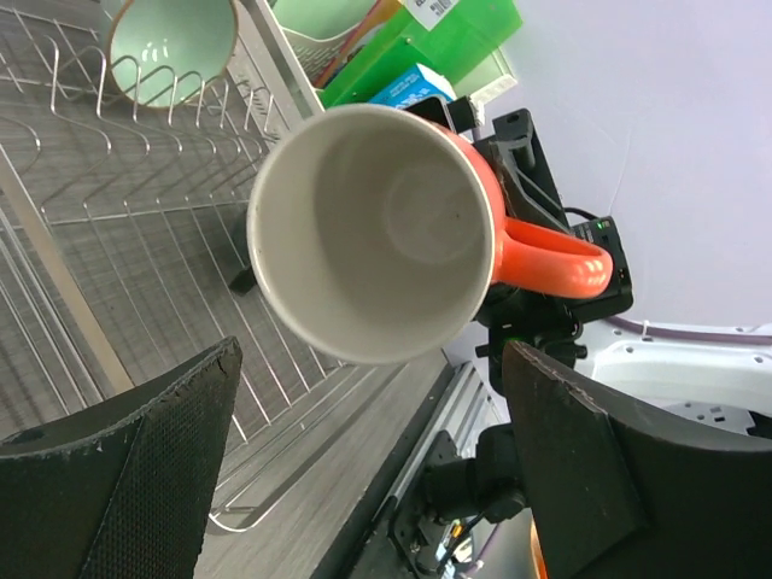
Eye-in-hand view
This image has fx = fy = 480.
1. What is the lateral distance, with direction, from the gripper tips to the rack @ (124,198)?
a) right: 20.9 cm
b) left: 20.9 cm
b)
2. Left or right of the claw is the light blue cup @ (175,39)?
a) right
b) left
b)
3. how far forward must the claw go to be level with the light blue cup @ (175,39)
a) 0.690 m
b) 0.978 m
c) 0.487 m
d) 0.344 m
d)
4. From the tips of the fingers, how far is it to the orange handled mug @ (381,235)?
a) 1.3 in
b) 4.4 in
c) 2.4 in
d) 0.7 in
c)
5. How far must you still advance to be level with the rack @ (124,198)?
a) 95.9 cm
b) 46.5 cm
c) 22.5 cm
c)
